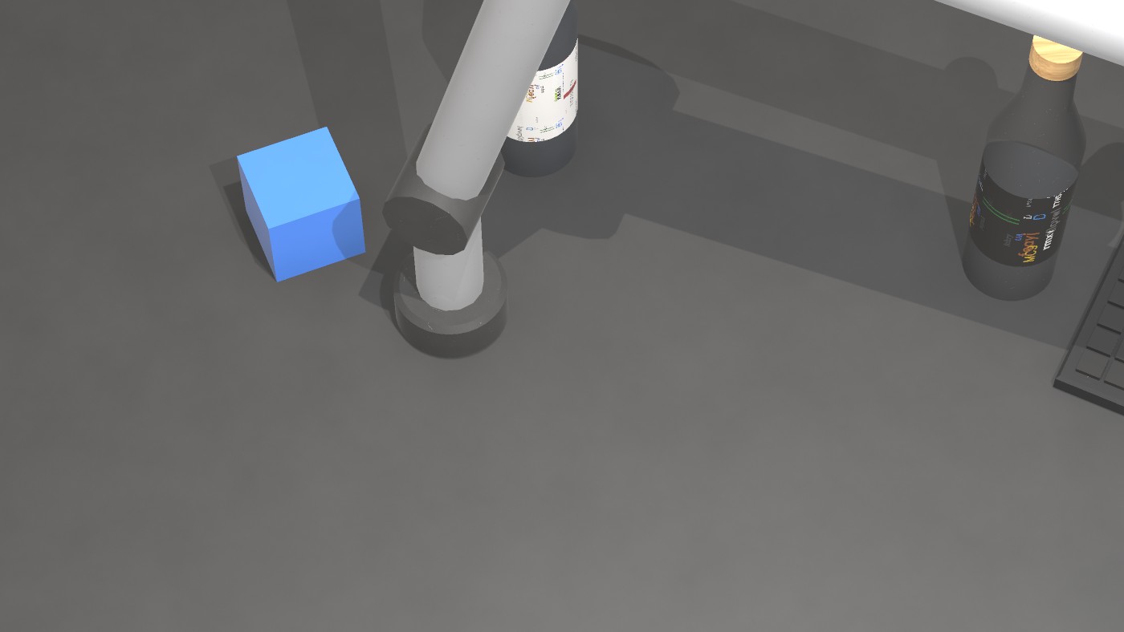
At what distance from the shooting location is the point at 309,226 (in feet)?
5.962

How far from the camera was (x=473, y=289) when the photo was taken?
1.791m

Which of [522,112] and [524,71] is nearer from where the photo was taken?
[524,71]

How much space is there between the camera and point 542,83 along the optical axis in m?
1.812

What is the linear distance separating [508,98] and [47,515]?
1.356 feet

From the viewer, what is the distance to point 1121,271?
6.020 feet

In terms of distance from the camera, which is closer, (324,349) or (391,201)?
(391,201)

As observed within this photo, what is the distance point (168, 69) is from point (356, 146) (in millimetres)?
146

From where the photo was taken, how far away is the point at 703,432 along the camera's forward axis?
179.1cm

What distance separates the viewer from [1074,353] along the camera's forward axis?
5.923 ft

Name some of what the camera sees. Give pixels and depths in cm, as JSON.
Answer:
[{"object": "cube", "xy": [302, 204], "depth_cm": 181.2}]

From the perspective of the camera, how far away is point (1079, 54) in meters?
1.660

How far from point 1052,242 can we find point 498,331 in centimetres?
35.4

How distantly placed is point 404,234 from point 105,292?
0.238 metres

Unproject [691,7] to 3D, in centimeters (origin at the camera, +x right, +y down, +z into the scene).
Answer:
(9.0, -21.3, 197.4)

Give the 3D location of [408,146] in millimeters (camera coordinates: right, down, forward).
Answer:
(-103, -114, 1911)

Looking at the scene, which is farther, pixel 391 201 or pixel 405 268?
pixel 405 268

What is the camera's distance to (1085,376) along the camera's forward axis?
1.796 m
